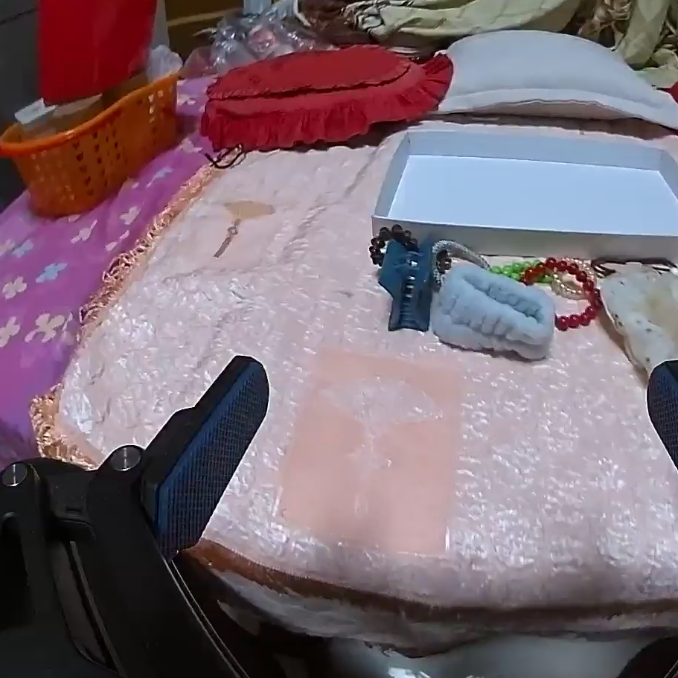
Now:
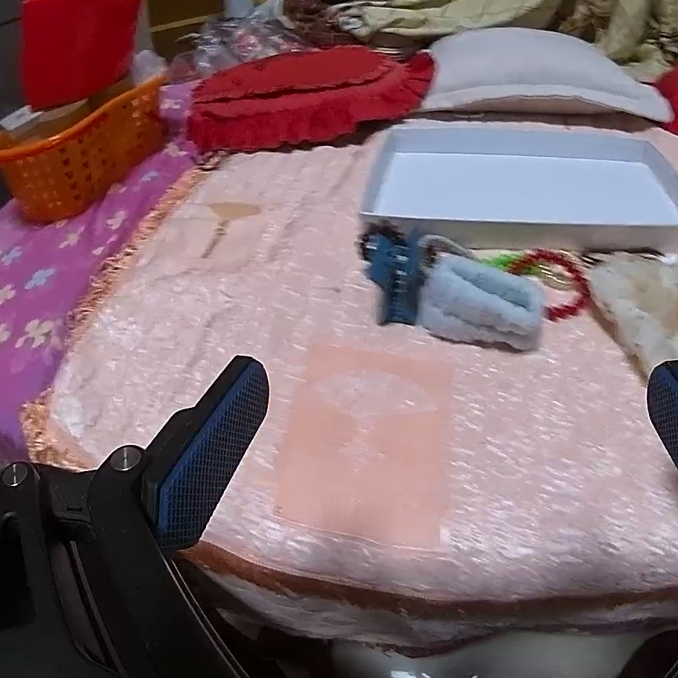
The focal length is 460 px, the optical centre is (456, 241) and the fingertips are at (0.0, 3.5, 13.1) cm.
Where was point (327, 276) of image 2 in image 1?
[339, 279]
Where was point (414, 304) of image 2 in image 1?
[426, 310]
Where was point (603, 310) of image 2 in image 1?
[614, 322]
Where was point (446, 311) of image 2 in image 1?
[456, 319]
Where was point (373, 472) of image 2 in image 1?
[380, 478]
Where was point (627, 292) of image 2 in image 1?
[638, 304]
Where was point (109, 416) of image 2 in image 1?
[118, 413]
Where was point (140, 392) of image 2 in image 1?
[149, 390]
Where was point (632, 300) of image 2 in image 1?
[642, 313]
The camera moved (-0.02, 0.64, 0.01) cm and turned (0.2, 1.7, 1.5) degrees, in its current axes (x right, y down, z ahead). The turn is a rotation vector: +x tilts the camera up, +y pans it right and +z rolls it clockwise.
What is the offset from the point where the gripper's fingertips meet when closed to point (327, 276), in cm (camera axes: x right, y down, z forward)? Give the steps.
Match in image 1: (339, 279)
Lens distortion: small
Without the rotation = (339, 279) rotated by (-0.2, -1.7, -1.5) degrees = (325, 284)
Disparity in y = 284 - 276 = 8 px, too small to triangulate
Depth ≈ 36.6 cm
Right of the camera ≈ -10.6 cm
Down from the camera ≈ 2.9 cm
Offset = (right, down, depth) - fingertips = (-10.6, 2.9, 36.6) - (0.0, 3.5, 13.1) = (-10.6, -0.6, 23.5) cm
Between the fingers? no
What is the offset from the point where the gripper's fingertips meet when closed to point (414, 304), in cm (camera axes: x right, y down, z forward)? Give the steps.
Match in image 1: (426, 310)
Lens distortion: small
Without the rotation = (426, 310) rotated by (-0.2, -1.7, -1.5) degrees = (414, 313)
Disparity in y = 313 - 304 = 9 px, too small to triangulate
Depth ≈ 32.0 cm
Right of the camera = (x - centre x) · depth / focal length = (414 - 456) · 32.0 / 460 = -2.9 cm
Down from the camera = (y - centre y) · depth / focal length = (304 - 241) · 32.0 / 460 = 4.4 cm
Offset = (right, down, depth) - fingertips = (-2.9, 4.4, 32.0) - (0.0, 3.5, 13.1) = (-2.9, 0.9, 18.9) cm
Between the fingers? no
